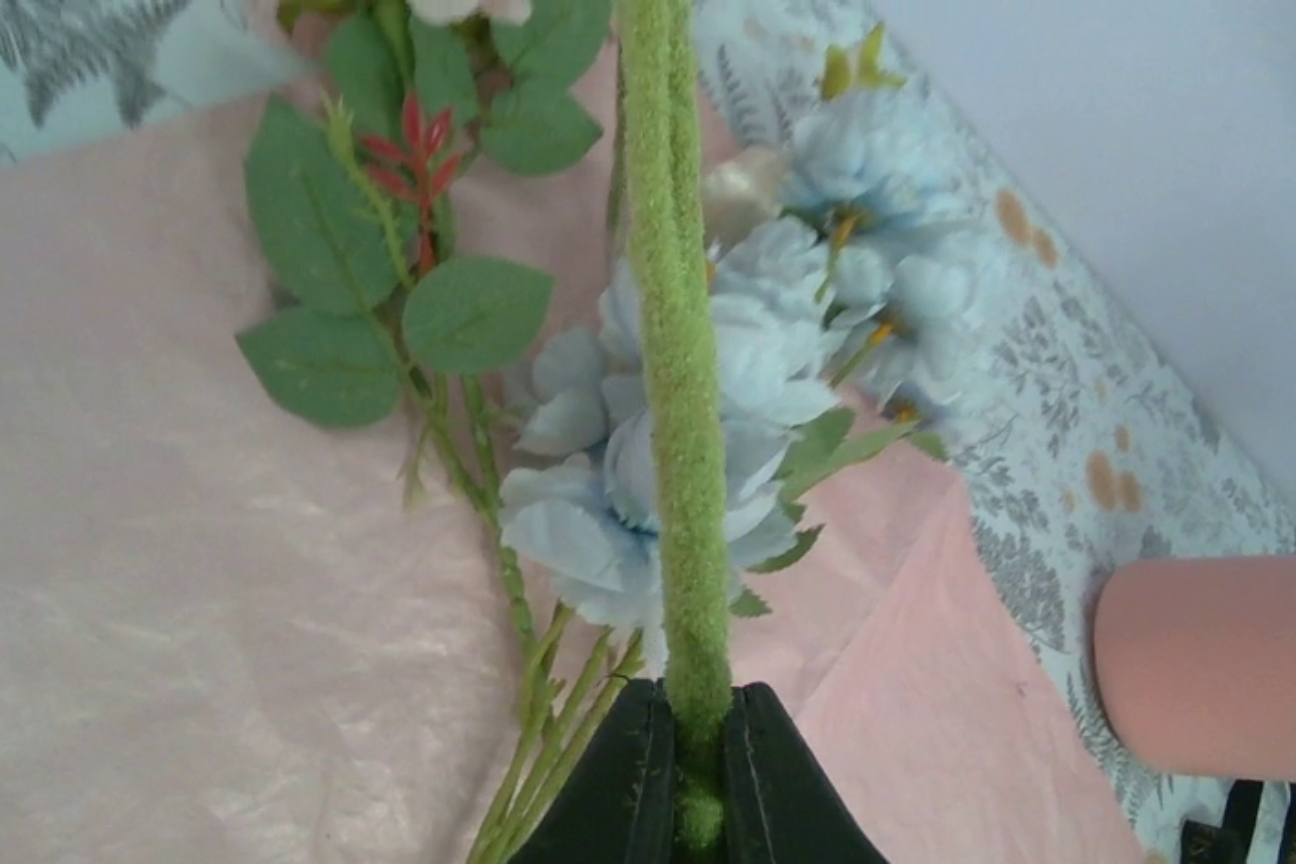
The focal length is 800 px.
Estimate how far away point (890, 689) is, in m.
0.337
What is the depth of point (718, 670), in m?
0.079
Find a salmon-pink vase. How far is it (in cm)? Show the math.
Pixel: (1278, 659)
Endpoints: (1275, 557), (1275, 778)
Span in pixels = 778 − 557 = 221 px
True span ≈ 11.3 cm
Distance = focal length × true span / span in pixels = 800 × 11.3 / 221 = 40.9 cm
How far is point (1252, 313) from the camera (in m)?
0.571
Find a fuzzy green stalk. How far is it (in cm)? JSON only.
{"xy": [658, 59], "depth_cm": 6.9}
